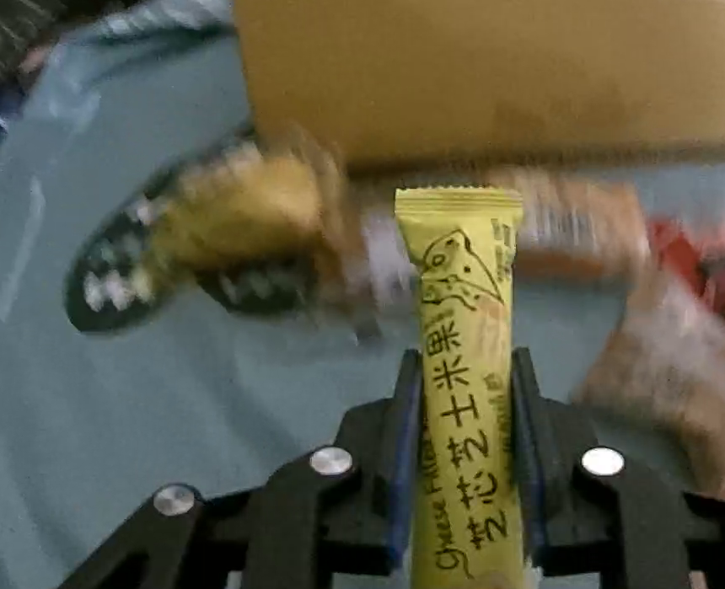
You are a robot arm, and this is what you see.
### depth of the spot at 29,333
around 0.225m

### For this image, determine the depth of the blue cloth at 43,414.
around 0.197m

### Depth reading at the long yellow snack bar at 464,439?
around 0.096m

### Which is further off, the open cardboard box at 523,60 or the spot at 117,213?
the spot at 117,213

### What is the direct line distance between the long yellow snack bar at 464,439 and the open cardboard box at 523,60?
around 0.179m

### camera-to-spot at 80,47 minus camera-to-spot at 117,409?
around 0.142m

